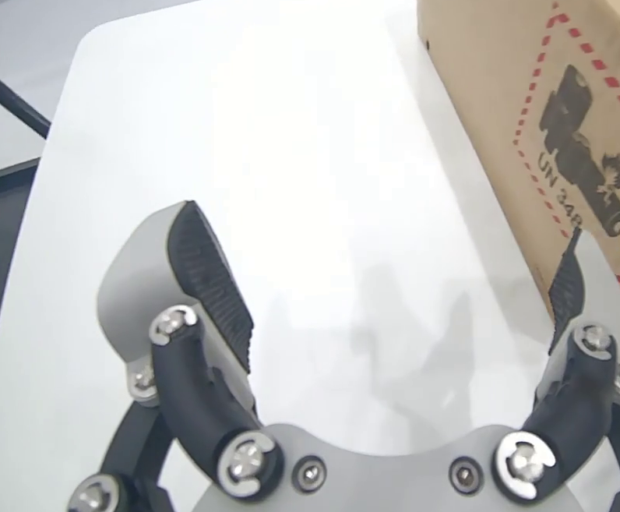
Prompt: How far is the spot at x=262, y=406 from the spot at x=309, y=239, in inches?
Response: roughly 4.3 in

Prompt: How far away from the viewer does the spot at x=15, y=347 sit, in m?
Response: roughly 0.295 m

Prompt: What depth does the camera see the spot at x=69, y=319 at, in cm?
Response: roughly 29.5 cm

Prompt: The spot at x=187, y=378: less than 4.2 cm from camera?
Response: no

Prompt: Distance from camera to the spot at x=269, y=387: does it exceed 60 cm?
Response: no

